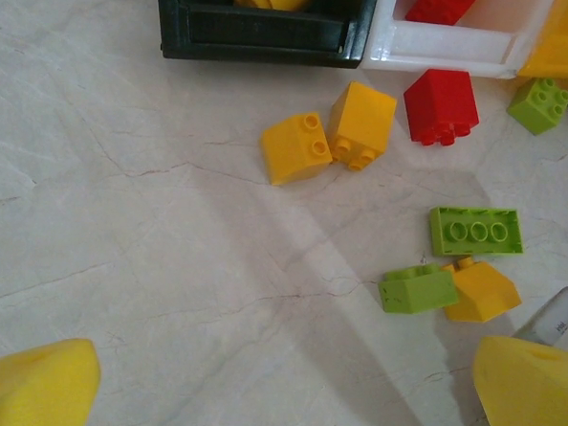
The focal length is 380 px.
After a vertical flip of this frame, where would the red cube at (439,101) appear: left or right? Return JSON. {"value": "right"}
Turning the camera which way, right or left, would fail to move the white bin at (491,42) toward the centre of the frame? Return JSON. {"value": "left"}
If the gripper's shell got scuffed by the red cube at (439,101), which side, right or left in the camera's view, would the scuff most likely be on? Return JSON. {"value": "right"}
